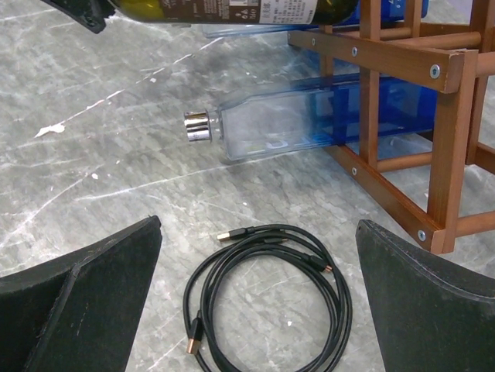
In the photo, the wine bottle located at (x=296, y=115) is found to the right of the gripper.
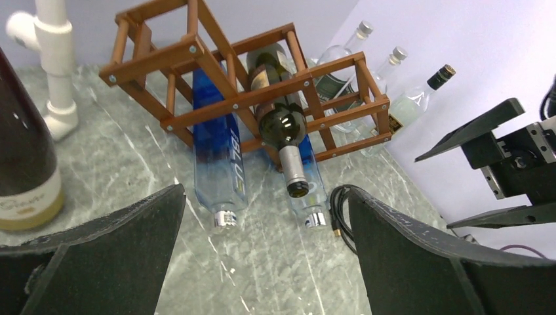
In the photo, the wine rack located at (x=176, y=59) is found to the left of the gripper.
